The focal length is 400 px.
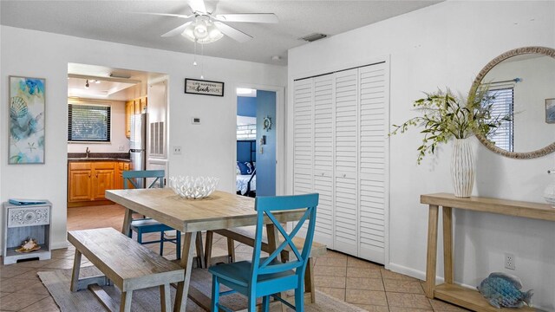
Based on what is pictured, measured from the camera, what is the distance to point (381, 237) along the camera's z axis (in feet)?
12.5

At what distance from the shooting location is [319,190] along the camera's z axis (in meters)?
4.53

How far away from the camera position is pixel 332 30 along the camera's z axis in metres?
4.16

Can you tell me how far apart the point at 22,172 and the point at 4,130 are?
45 cm

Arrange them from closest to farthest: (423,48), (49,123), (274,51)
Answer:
(423,48) < (49,123) < (274,51)

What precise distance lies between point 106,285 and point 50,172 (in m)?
1.75

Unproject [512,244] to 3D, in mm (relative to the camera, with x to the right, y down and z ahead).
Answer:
(1671, 633, 2820)

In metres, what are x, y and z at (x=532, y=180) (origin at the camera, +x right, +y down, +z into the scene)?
(1.74, 0.17, 2.71)

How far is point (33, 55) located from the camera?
164 inches

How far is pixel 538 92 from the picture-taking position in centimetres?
267

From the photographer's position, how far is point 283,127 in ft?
19.3

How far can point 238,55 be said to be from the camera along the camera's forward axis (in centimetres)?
525

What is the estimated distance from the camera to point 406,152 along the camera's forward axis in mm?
3561

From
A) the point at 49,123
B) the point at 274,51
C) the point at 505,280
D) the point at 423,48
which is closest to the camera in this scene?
the point at 505,280

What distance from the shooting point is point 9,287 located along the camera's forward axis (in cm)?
314

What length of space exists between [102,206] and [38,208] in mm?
3437

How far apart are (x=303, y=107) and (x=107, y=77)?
9.13 ft

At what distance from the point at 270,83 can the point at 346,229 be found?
259 cm

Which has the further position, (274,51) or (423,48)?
(274,51)

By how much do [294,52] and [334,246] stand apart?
2.38 meters

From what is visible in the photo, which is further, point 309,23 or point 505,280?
point 309,23

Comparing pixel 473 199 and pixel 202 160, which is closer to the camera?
pixel 473 199

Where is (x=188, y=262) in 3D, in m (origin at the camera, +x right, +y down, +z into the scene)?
(-0.50, 0.60, 2.25)
